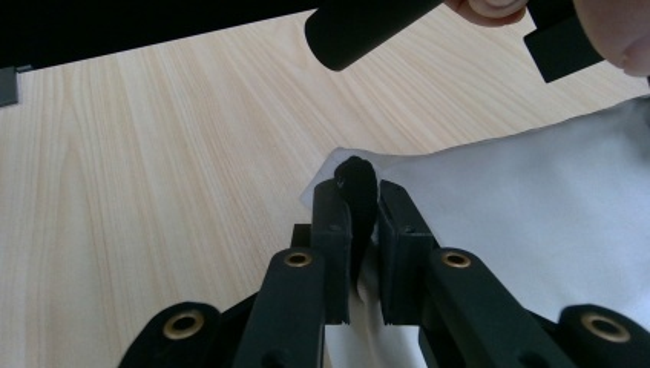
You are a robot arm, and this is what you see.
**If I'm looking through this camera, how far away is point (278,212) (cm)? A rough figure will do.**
19

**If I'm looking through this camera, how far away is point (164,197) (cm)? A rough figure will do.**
19

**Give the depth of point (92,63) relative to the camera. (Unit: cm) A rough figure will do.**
26

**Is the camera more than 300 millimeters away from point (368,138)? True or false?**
False.

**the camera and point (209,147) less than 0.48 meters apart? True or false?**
True.

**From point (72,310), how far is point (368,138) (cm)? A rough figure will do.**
18

